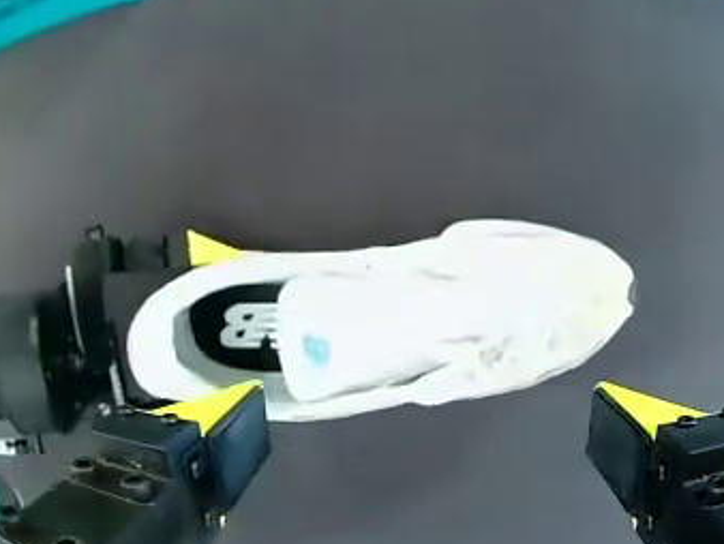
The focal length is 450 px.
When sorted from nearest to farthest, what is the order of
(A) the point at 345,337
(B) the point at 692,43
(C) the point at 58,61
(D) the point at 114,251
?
1. (A) the point at 345,337
2. (D) the point at 114,251
3. (B) the point at 692,43
4. (C) the point at 58,61

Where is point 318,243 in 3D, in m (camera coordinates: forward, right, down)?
(0.300, -0.029, -0.019)

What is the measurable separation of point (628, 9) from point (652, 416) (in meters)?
0.345

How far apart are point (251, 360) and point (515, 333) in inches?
6.09

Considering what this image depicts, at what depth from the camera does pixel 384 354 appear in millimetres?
208

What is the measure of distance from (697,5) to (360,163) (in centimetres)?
33.5

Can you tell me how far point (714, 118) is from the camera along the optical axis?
0.892 ft

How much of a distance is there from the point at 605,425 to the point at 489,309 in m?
0.120

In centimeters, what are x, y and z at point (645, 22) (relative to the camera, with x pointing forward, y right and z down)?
(27.0, 22.5, -20.1)

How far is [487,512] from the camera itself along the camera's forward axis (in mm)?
306

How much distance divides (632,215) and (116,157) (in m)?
0.393

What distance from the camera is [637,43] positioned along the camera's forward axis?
0.273 meters

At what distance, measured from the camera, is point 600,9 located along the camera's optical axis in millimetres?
273

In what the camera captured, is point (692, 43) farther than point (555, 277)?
Yes

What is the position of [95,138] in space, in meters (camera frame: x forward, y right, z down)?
(0.307, -0.219, -0.099)

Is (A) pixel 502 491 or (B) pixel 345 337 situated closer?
(B) pixel 345 337

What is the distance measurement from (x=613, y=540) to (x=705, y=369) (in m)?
0.173

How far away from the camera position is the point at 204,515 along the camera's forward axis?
3.18 inches

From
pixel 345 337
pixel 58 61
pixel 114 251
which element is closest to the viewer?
pixel 345 337

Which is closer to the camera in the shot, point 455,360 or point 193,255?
point 455,360

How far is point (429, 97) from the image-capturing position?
28.9cm

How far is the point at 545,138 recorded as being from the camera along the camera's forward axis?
285mm

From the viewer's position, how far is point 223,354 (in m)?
0.267
